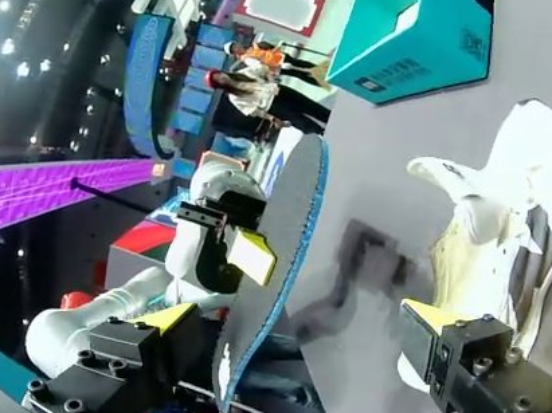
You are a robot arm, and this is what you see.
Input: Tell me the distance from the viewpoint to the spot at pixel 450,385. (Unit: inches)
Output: approximately 2.3 inches
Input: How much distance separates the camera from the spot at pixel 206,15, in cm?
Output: approximately 628.0 centimetres
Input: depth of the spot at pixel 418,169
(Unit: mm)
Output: approximately 169 millimetres
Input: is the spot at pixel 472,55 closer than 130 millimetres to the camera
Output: no
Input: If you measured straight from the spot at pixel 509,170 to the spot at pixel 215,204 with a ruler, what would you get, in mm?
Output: approximately 268 millimetres
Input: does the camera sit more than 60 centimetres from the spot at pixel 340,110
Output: yes
